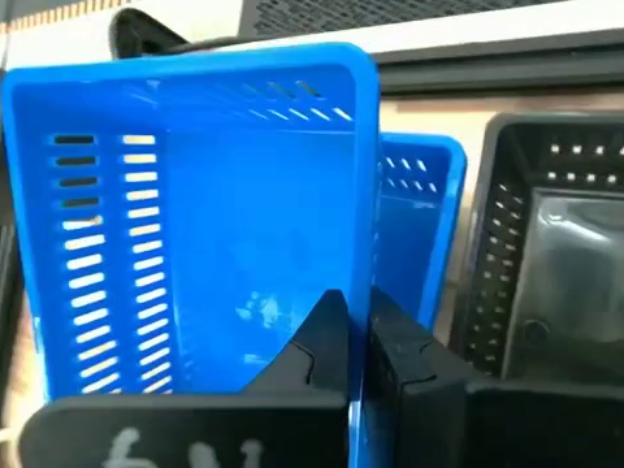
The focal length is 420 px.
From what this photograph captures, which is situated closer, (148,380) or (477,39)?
(148,380)

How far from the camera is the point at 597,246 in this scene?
0.631ft

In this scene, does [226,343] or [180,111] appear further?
[226,343]

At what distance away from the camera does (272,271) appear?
0.529 feet

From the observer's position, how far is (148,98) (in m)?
0.118

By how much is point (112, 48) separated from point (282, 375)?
333 millimetres

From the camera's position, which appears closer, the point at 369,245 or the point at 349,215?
the point at 369,245

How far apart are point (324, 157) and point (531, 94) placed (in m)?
0.134

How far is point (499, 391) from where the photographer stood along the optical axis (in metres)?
0.038

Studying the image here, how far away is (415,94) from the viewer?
0.800 ft

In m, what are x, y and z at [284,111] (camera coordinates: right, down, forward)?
(-0.008, -0.036, 0.124)

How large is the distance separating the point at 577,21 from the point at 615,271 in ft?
0.396

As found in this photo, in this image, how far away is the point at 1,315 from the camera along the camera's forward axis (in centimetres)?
38.8

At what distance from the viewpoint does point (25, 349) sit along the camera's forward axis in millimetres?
390

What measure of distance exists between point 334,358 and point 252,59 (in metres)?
0.061

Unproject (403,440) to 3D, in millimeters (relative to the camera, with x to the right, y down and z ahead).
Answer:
(13, 30, 61)

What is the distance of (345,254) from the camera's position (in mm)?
149

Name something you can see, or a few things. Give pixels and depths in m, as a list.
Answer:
- black baskets [610, 280]: 0.189 m
